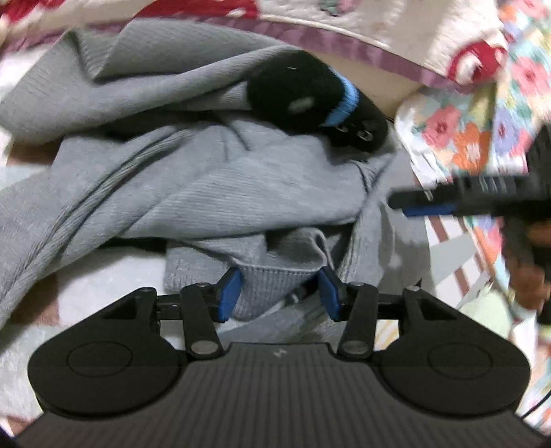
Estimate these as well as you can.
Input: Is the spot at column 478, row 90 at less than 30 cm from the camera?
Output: No
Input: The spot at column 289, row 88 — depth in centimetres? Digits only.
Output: 20.0
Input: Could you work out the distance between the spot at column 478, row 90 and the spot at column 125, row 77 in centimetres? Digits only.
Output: 84.5
